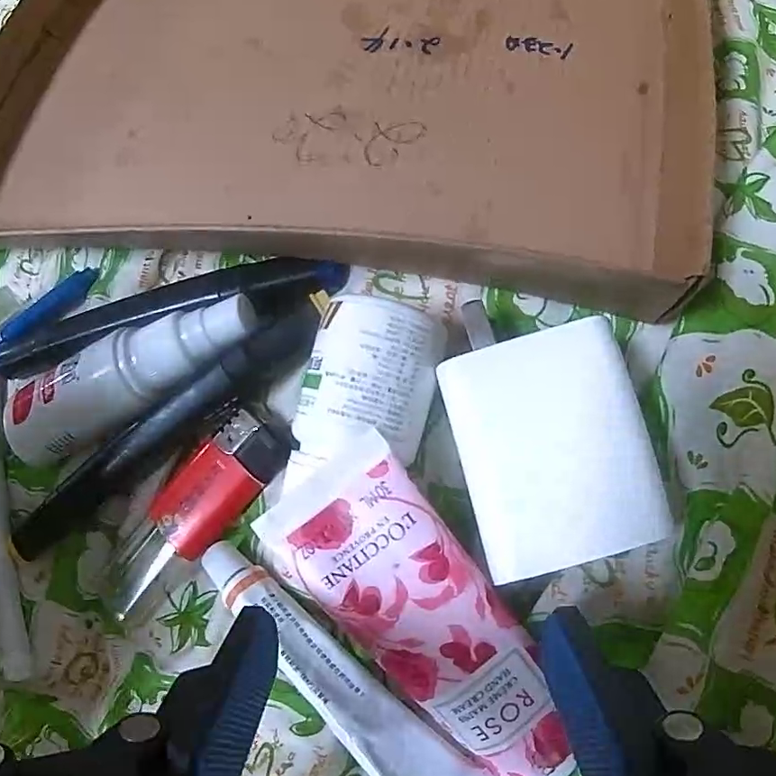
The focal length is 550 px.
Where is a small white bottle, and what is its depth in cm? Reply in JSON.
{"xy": [366, 379], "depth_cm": 13.0}
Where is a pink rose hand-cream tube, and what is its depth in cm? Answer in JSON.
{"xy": [411, 587], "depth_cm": 12.5}
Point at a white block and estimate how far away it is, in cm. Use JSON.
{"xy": [555, 442], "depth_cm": 12.6}
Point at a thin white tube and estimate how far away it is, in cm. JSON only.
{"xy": [339, 677], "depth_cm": 13.7}
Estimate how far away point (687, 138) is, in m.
0.122
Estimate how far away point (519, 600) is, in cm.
13.8
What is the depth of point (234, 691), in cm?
8.4
